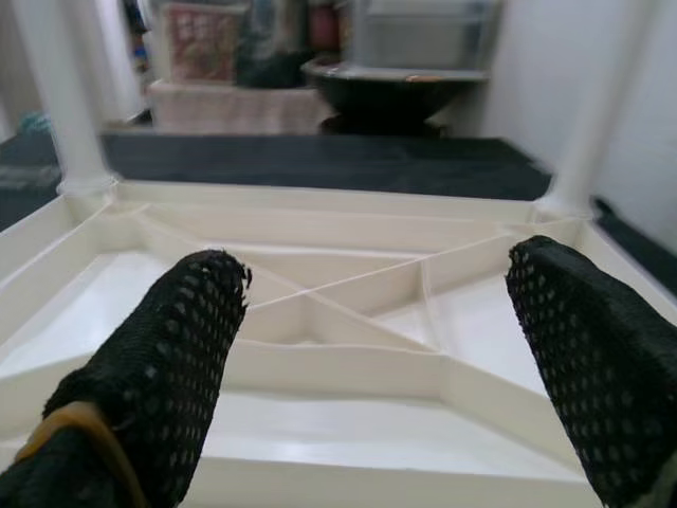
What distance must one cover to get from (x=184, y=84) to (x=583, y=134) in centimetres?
94.4

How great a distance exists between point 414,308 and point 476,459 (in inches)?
4.46

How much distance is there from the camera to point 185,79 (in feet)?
3.39

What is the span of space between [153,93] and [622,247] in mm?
1015

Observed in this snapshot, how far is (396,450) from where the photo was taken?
0.659 ft

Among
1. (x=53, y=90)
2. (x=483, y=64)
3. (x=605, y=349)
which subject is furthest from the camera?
(x=483, y=64)

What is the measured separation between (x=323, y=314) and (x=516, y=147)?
56.6cm

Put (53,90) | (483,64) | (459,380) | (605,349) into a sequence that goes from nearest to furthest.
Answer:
(605,349) → (459,380) → (53,90) → (483,64)

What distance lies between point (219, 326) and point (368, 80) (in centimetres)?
78.2

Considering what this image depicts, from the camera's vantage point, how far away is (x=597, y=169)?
1.189 ft

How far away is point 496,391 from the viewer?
0.693ft

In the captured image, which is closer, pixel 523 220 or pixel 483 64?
pixel 523 220

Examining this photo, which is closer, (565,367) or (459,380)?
(565,367)

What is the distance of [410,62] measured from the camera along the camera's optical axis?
790 millimetres

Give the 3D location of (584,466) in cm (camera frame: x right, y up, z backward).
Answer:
(4.1, -3.7, -7.2)

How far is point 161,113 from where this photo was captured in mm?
1048

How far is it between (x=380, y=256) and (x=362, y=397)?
12.8 cm

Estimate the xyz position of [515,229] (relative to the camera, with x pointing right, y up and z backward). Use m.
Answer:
(0.150, 0.015, -0.368)

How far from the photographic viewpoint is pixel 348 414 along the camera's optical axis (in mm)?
214

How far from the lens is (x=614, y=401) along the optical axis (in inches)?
2.50

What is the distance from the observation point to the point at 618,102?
33.3cm

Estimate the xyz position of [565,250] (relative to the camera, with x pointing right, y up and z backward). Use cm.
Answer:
(4.6, -0.1, -8.8)

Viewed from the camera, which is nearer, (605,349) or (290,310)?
(605,349)
